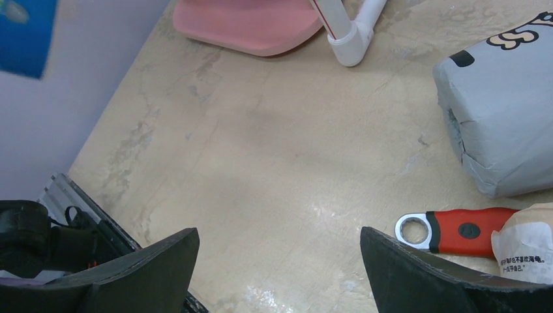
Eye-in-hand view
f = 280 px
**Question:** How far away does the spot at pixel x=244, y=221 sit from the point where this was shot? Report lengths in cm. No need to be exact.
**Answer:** Maybe 34 centimeters.

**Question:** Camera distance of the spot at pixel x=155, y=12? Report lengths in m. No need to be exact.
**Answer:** 0.71 meters.

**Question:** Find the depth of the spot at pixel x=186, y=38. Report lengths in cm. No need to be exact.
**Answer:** 59 centimeters, roughly.

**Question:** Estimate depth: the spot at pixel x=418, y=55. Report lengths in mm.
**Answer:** It's 308 millimeters away.

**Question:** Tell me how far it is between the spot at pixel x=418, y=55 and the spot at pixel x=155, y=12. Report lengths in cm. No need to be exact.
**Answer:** roughly 67 centimeters

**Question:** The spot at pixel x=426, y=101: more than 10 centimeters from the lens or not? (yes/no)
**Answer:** Yes.

